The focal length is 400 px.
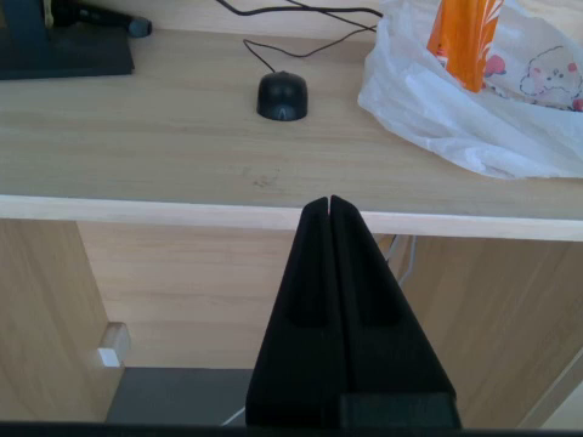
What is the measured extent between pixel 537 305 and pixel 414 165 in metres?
0.27

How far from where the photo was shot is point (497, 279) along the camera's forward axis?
1.738 ft

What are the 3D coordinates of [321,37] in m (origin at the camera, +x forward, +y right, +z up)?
(0.654, 0.047, 0.298)

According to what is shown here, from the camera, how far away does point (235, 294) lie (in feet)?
3.19

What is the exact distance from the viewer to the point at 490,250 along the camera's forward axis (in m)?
0.55

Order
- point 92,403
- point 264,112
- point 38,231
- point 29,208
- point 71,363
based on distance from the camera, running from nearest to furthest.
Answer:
point 29,208
point 264,112
point 38,231
point 71,363
point 92,403

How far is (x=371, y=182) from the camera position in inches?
11.77

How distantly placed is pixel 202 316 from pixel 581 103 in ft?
2.94

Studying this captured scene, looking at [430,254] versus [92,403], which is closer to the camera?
[430,254]

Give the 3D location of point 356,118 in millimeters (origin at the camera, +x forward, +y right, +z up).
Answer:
(402, 64, 101)

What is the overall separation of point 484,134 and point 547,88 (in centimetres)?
22.2

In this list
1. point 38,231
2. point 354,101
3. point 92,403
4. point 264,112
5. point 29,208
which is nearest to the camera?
point 29,208

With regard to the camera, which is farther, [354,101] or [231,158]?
[354,101]

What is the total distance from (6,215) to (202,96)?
22.3 cm

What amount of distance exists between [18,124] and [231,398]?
3.086ft

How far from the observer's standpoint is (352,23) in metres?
0.65

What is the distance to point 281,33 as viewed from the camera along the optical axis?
649 mm

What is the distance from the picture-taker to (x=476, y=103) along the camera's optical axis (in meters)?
0.31

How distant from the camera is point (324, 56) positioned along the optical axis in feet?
1.88

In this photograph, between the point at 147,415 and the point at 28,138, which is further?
the point at 147,415

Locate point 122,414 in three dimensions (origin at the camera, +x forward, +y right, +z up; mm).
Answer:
(1035, -455, -525)

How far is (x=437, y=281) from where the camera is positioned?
70.3 cm

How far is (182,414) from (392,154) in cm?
99.4
